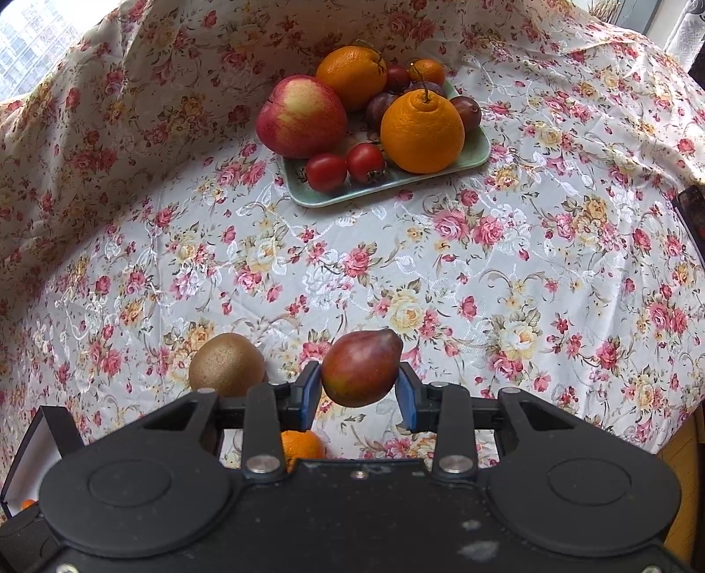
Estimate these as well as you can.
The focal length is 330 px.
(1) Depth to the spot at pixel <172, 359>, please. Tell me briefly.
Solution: I'd estimate 24.5 centimetres.
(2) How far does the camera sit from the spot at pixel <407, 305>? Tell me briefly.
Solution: Depth: 23.9 centimetres.
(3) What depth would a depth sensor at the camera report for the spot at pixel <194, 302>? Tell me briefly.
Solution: Roughly 25.7 centimetres from the viewpoint.
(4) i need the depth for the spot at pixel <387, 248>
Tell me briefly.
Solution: I'd estimate 25.3 centimetres.
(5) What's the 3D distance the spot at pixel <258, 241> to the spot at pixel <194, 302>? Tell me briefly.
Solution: The distance is about 7.7 centimetres.
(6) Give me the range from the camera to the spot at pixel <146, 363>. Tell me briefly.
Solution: Around 24.7 centimetres.
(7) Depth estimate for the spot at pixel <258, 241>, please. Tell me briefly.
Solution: Roughly 26.8 centimetres from the viewpoint.
